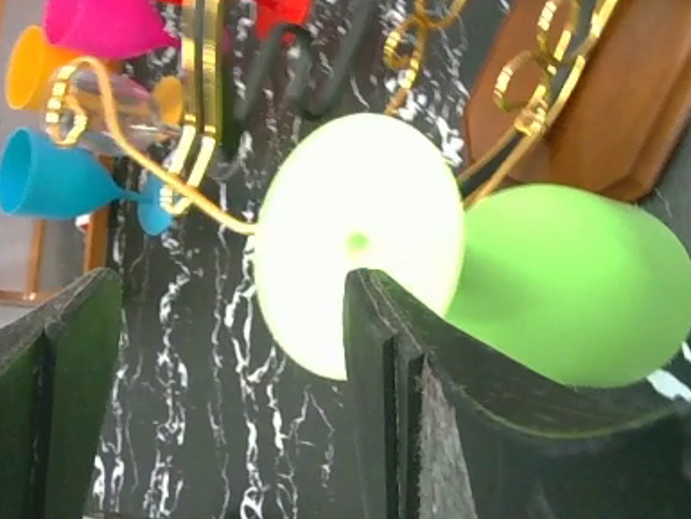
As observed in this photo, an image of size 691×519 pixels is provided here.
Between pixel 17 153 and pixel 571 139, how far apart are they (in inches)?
20.01

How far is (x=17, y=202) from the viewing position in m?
0.657

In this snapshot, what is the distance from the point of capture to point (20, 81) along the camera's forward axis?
67.7 centimetres

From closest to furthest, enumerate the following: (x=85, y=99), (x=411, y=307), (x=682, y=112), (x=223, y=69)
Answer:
(x=411, y=307) < (x=223, y=69) < (x=85, y=99) < (x=682, y=112)

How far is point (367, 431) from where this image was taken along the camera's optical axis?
0.136 metres

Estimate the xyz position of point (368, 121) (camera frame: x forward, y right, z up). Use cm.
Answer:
(19.9, 0.6, 3.9)

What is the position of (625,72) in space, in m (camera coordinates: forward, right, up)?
(0.413, 0.159, 0.107)

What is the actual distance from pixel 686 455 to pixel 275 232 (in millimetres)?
182

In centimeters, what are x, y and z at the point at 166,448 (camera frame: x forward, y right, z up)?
(69.7, -17.8, -18.5)

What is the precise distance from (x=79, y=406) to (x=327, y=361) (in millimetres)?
92

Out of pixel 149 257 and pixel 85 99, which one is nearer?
pixel 85 99

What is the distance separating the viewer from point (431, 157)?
185mm

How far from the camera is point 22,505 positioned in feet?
0.291

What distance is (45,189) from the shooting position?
61.6 centimetres

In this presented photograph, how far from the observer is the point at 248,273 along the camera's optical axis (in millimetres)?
640

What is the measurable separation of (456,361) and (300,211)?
126 mm

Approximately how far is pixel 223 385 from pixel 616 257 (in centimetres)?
45.4

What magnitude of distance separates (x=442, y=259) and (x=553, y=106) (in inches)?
11.13

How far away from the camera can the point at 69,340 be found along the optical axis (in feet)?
0.358

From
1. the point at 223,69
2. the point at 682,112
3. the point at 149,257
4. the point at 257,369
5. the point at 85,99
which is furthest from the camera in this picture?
the point at 149,257

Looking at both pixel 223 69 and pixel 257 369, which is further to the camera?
pixel 257 369

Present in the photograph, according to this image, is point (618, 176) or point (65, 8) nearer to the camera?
point (618, 176)

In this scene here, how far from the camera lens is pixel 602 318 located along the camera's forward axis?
25.7 cm
